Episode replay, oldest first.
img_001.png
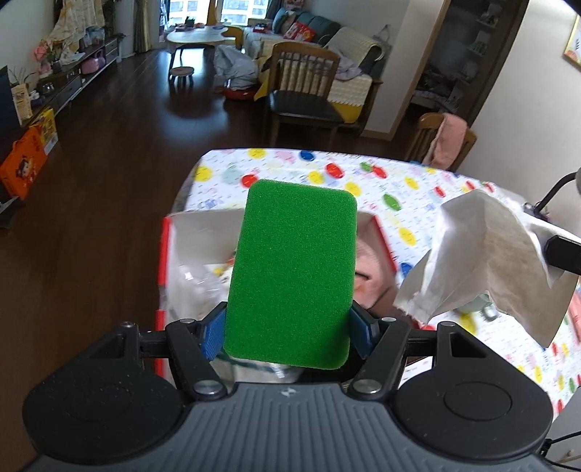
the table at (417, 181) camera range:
638 millimeters.
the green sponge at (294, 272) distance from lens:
129 millimeters.
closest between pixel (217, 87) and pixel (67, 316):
Pixel (67, 316).
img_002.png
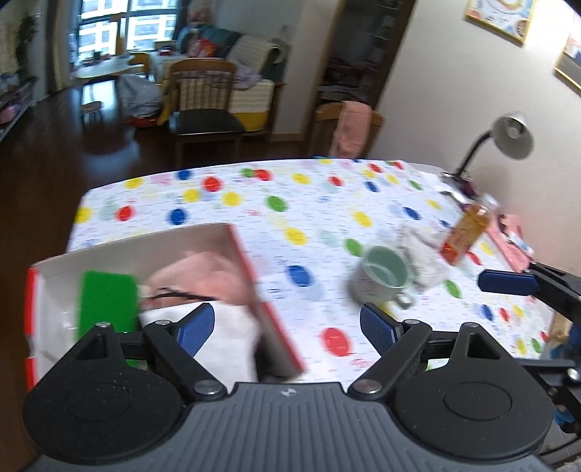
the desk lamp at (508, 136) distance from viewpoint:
541 millimeters.
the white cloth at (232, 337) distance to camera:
246 millimeters.
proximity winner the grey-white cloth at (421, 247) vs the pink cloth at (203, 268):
The pink cloth.
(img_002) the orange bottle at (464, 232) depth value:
501 millimeters.
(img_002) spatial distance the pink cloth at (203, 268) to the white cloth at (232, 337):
101 millimeters.
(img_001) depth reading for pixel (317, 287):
128 millimeters.
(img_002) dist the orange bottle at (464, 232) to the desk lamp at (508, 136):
379 millimeters.
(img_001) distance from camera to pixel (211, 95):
2231 millimeters.
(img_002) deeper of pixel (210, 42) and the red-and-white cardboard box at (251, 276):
Pixel (210, 42).
